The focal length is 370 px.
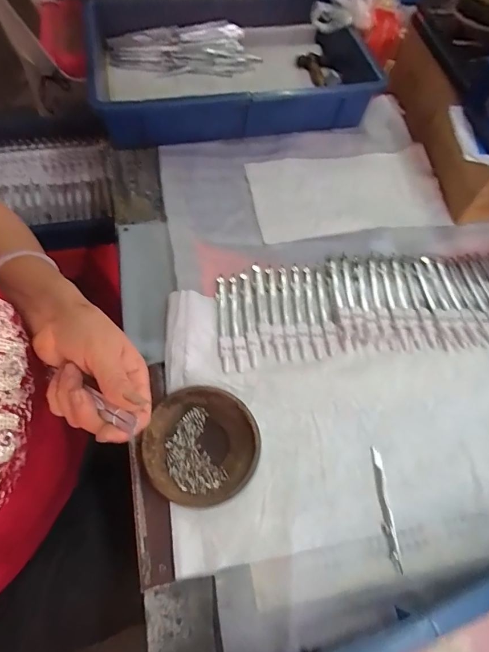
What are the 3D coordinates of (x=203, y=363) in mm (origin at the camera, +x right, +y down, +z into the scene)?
(-45, 41, 403)

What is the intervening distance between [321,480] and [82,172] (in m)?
0.656

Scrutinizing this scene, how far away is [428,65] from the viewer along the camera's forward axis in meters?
0.572

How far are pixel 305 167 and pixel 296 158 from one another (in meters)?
0.022

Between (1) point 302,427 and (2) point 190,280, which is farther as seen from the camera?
(2) point 190,280

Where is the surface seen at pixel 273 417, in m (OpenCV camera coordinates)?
(0.031, 0.096, 0.387)

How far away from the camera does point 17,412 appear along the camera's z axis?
0.276 meters

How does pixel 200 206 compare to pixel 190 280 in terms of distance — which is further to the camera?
pixel 200 206

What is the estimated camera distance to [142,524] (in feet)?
1.110

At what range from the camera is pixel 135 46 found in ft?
2.166

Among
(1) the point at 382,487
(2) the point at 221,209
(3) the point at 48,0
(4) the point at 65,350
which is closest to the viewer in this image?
(4) the point at 65,350

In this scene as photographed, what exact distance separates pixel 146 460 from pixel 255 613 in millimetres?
161

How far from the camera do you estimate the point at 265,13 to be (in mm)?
690

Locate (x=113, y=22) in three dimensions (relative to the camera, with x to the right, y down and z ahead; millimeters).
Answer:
(-237, -545, 671)

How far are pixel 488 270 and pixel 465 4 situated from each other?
1.124 feet

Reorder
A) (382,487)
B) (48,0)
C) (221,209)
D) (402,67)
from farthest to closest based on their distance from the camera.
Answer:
(48,0) → (402,67) → (221,209) → (382,487)

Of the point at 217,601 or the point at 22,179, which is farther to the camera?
the point at 22,179

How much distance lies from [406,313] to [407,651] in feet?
1.033

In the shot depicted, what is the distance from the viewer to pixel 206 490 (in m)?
0.347

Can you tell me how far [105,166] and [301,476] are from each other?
62.0 centimetres

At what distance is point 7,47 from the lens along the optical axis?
205.9 cm

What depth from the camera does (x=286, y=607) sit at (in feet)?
1.033

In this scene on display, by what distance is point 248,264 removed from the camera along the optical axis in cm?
48.1
